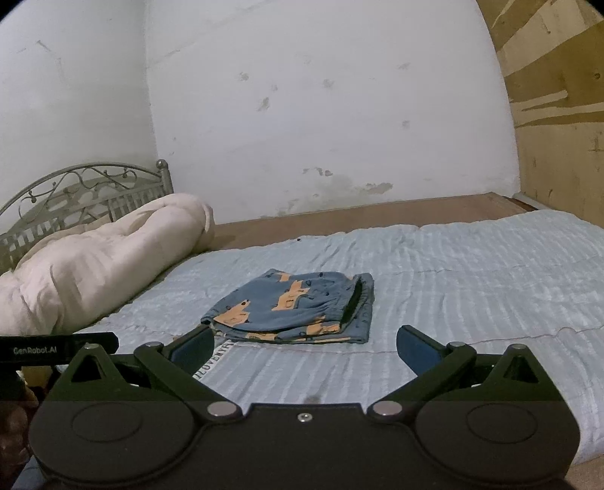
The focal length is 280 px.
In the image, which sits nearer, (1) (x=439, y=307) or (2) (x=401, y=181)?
(1) (x=439, y=307)

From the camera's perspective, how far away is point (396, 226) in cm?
70.1

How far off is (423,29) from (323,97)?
2.369 ft

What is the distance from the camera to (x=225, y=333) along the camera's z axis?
378mm

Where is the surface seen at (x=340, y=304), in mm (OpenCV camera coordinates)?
(44, 59, 360)

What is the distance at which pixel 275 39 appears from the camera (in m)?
1.317

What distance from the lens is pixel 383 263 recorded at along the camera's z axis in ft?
1.730

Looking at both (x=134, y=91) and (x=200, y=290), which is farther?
(x=134, y=91)

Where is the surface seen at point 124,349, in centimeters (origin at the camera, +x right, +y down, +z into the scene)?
(-29.4, 14.8, 37.5)

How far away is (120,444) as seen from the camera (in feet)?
0.119

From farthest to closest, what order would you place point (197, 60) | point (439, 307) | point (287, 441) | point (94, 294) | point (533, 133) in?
point (197, 60), point (533, 133), point (94, 294), point (439, 307), point (287, 441)

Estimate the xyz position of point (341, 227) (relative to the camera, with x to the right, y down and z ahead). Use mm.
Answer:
(146, -130, 1146)

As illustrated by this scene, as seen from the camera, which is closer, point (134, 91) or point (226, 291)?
point (226, 291)

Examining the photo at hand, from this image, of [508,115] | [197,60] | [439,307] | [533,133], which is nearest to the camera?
[439,307]

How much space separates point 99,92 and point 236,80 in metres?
0.981

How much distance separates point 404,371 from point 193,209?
1.039m

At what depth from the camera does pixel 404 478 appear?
1.35 inches

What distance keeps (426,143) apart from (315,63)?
76.4 centimetres

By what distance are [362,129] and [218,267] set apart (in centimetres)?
110.8

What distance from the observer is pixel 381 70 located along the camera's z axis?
48.45 inches

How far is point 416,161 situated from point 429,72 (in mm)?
513

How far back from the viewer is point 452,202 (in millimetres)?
1190

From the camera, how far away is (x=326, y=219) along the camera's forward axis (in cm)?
132.6
